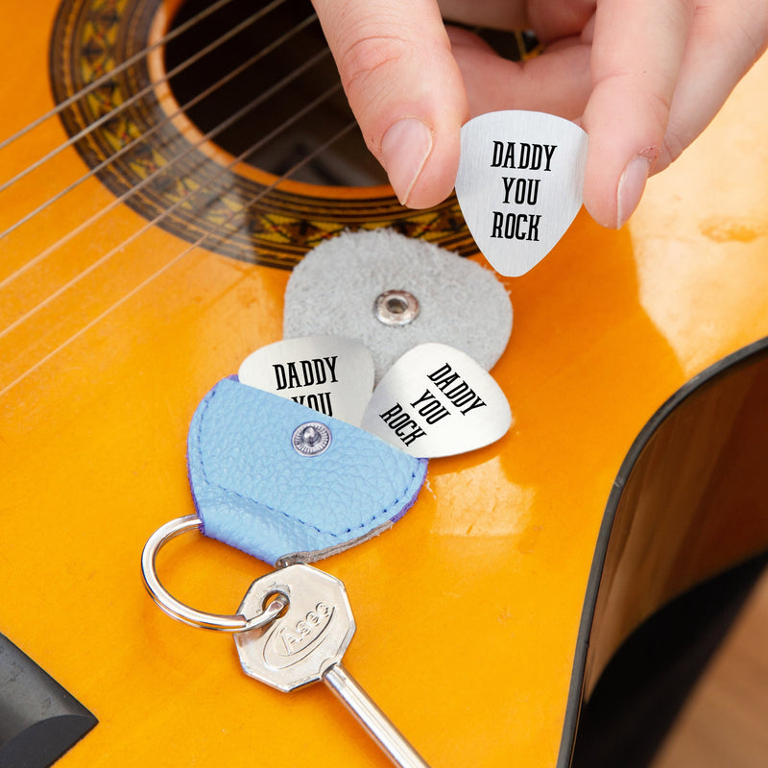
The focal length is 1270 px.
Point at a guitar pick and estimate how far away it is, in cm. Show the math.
Position in the image: (519, 184)
Edges: (508, 275), (529, 113)
Apparent span = √((529 - 508)² + (275 - 113)²) = 163 px
True span ≈ 3.4 cm
Distance from the camera = focal length · true span / apparent span = 1270 · 3.4 / 163 = 26.5 cm
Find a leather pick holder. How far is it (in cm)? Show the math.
Position in the image: (291, 476)
Edges: (187, 447), (408, 507)
Apparent span = √((408 - 187)² + (507 - 447)²) = 229 px
True span ≈ 4.8 cm
Distance from the camera = focal length · true span / apparent span = 1270 · 4.8 / 229 = 26.6 cm
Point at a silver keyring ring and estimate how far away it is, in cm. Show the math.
Position in the image: (181, 607)
Edges: (145, 545), (256, 628)
Apparent span = √((256 - 145)² + (628 - 545)²) = 139 px
True span ≈ 2.6 cm
Distance from the camera = focal length · true span / apparent span = 1270 · 2.6 / 139 = 23.8 cm
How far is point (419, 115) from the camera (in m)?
0.251
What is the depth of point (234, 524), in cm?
25.6
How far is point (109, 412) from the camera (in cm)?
28.0
